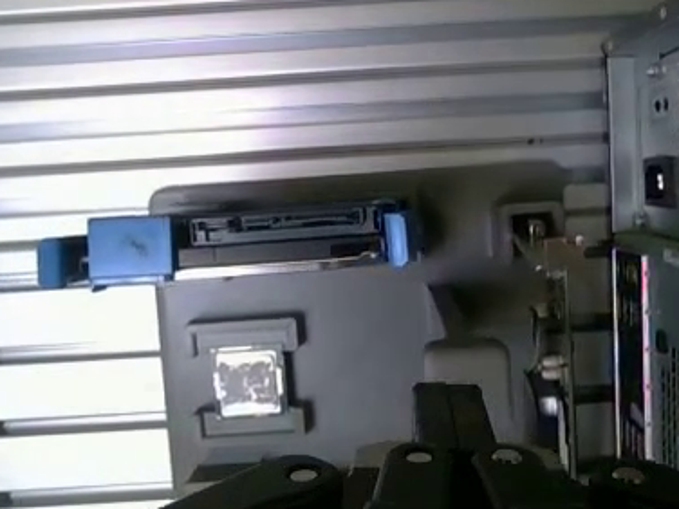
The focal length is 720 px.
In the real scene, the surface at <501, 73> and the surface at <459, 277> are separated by 0.109 m, point to point.
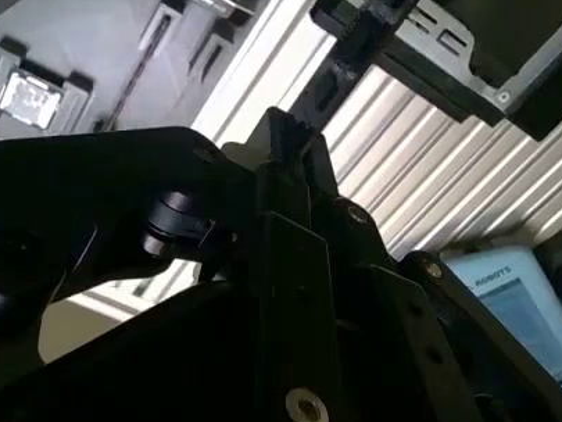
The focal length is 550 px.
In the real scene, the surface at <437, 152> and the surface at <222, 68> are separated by 0.178 m, point to point.
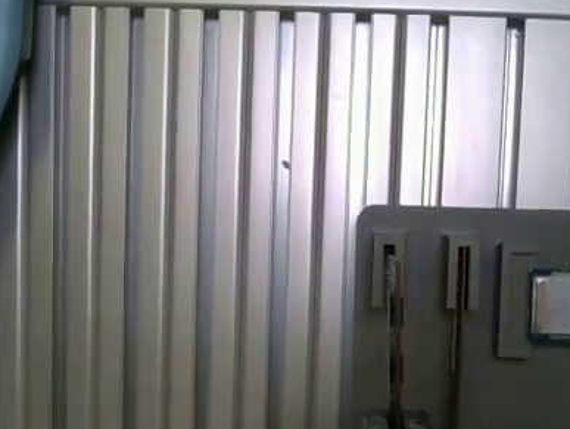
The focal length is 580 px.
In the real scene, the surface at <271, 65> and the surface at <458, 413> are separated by 0.205 m, point to point.
